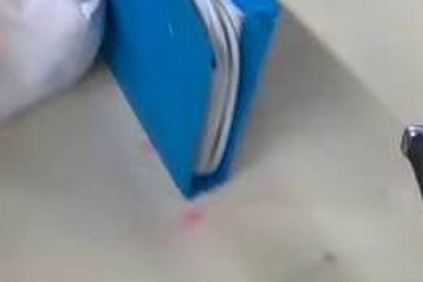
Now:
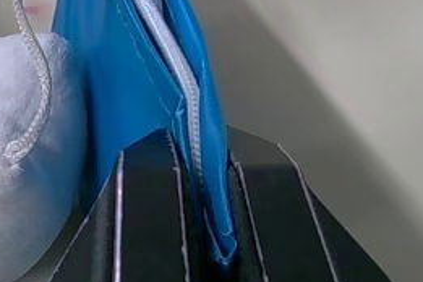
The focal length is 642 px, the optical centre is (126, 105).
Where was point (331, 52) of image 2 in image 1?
out of view
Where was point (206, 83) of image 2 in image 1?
out of view
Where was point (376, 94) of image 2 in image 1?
out of view
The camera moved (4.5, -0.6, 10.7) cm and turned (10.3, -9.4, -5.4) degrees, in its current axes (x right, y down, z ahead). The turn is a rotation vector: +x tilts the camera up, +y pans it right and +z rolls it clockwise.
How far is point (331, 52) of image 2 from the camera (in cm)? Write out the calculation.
Match in image 1: out of view, so can't triangulate
Depth by eye ≈ 21.9 cm
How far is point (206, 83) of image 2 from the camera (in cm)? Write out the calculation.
Match in image 1: out of view, so can't triangulate
Depth by eye ≈ 8.7 cm
